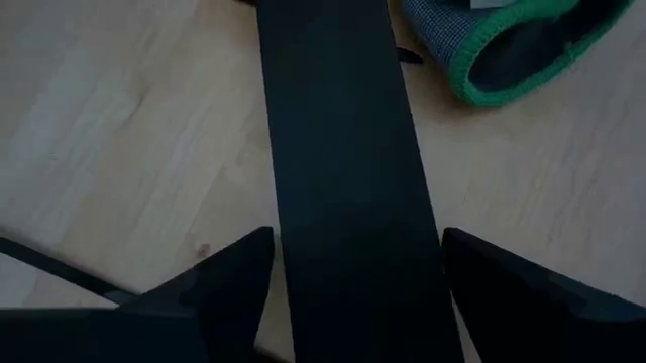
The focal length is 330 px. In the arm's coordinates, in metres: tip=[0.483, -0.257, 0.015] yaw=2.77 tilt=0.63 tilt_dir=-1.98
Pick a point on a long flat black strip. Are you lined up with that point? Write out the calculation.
Long flat black strip: pixel (343, 182)
Spot straight below the gripper: (356, 237)
Error right in the image: about -0.005 m
Error up in the image: about 0.017 m
Image right, in the arm's axes = (cos(yaw), sin(yaw)) = (cos(2.77), sin(2.77)) = (-0.932, 0.363)
Image up, in the arm's axes = (-sin(yaw), cos(yaw)) = (-0.363, -0.932)
Move = error right * image right + error up * image up = -0.005 * (-0.932, 0.363) + 0.017 * (-0.363, -0.932) = (-0.002, -0.018) m
Goal = tip + move = (0.483, -0.257) + (-0.002, -0.018) = (0.481, -0.275) m
Length of the move = sqrt((-0.002)^2 + (-0.018)^2) = 0.018 m
Lined up (within 0.02 m)? 0.018 < 0.02, so yes
